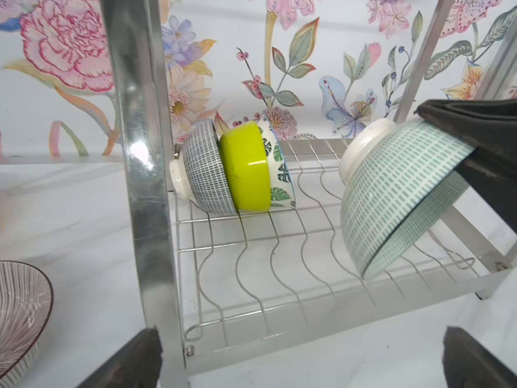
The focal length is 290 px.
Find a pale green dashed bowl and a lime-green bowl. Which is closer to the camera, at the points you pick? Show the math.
Pale green dashed bowl: at (404, 185), depth ≈ 13.3 cm
Lime-green bowl: at (241, 151), depth ≈ 33.3 cm
Comparison: 13.3 < 33.3
Answer: pale green dashed bowl
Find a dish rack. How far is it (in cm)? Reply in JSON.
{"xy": [264, 271], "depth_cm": 36.2}
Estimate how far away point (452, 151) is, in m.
0.130
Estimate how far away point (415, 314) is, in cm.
35.5
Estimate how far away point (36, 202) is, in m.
0.381
